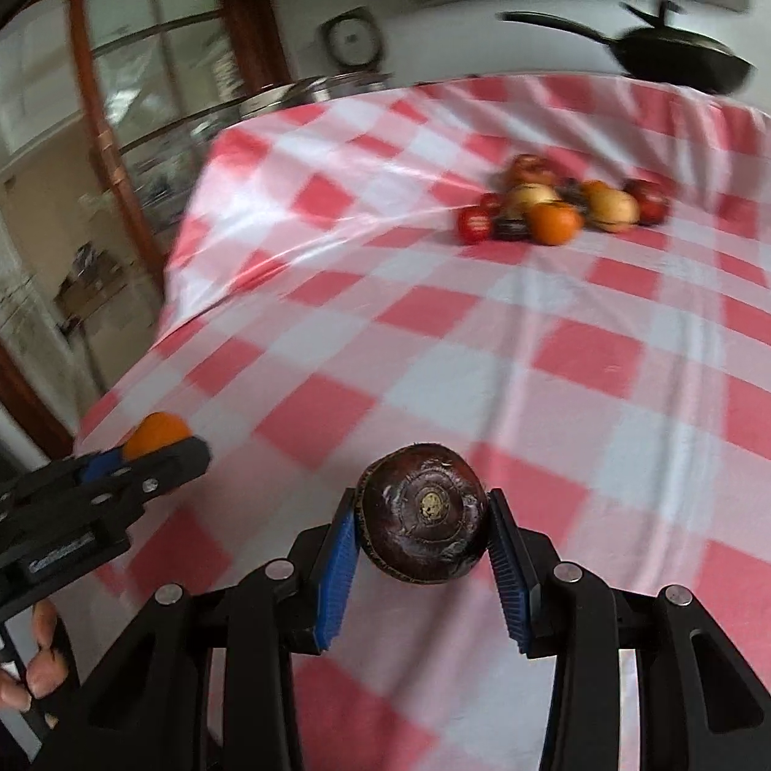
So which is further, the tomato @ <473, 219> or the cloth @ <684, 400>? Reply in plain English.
The tomato is deeper.
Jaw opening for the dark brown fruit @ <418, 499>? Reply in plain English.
Looks like 3.8cm.
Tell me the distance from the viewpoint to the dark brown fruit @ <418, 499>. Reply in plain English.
Around 10.6cm.
